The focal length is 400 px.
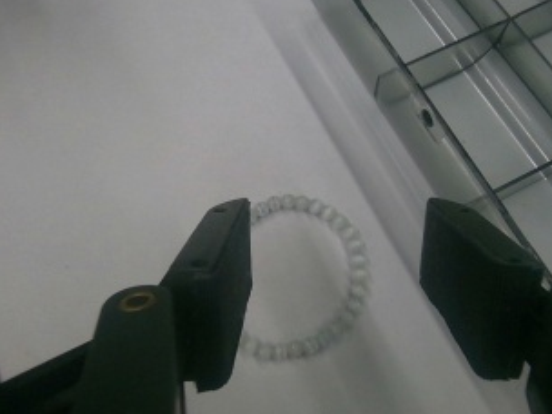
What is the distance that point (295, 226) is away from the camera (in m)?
0.162

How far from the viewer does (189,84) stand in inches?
7.37

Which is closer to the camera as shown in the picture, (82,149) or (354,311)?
(354,311)

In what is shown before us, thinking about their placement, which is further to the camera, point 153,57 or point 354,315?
point 153,57

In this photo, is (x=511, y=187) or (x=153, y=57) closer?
(x=511, y=187)

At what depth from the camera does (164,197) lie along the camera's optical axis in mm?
170

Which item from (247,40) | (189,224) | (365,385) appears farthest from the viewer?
(247,40)

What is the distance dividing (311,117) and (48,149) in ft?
0.392

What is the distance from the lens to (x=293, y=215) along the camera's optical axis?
0.163 meters

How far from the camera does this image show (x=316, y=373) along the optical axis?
0.144 metres

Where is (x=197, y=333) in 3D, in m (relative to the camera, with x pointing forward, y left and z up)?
(0.071, 0.014, -0.022)

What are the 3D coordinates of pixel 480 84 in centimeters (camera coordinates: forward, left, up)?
(17.1, -9.2, 5.5)

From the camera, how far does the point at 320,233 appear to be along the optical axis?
160 mm

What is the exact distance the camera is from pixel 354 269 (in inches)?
6.05

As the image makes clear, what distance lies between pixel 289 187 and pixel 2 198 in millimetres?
125

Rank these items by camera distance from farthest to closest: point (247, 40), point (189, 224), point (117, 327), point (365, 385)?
point (247, 40), point (189, 224), point (365, 385), point (117, 327)

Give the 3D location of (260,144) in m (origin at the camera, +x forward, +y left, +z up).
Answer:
(0.174, 0.007, 0.028)

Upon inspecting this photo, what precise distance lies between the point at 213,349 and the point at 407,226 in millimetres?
109

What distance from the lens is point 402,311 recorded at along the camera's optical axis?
0.148 meters

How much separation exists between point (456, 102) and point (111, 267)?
162 mm

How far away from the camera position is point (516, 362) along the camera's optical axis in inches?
2.73

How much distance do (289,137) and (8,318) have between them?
135 millimetres

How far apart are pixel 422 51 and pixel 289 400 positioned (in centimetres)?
16.0
